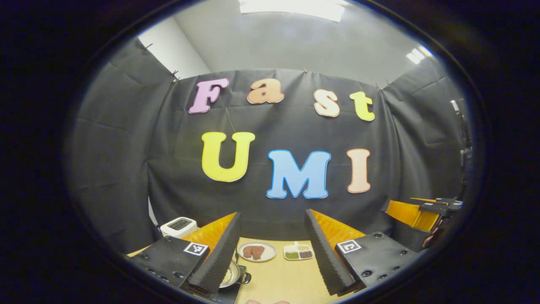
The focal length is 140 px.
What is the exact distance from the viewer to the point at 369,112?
0.545 metres

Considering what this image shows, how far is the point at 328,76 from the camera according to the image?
0.588 m

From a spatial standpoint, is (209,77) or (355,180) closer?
(355,180)

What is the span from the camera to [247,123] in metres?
0.648

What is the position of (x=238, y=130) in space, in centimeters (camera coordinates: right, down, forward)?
(-15.6, -12.8, 65.2)

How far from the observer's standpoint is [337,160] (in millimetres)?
568

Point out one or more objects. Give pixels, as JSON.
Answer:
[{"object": "pot", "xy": [231, 277]}, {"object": "dark cooktop", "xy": [225, 295]}, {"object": "tabletop", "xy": [287, 278]}]

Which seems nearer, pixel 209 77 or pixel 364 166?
pixel 364 166

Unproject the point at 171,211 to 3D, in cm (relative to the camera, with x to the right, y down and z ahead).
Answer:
(-67.8, 46.1, 65.7)

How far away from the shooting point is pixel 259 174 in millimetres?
613

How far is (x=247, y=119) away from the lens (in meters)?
0.649

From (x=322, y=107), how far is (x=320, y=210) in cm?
56.4

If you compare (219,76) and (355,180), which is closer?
(355,180)

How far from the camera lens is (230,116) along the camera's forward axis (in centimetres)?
65.9

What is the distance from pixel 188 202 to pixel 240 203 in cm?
34.4

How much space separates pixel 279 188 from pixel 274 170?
0.304 feet

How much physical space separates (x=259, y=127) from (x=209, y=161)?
0.321m

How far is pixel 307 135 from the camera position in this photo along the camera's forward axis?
23.35 inches
